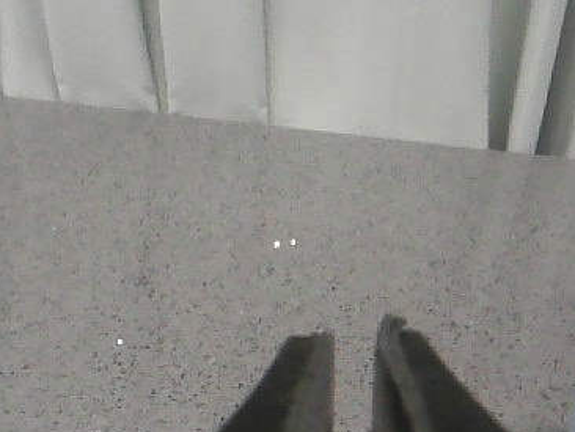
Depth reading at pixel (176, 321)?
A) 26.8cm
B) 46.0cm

B) 46.0cm

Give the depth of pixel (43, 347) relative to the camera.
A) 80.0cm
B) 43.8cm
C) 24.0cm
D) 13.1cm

B) 43.8cm

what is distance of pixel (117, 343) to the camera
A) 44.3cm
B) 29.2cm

A) 44.3cm

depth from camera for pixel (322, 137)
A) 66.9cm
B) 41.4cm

A) 66.9cm

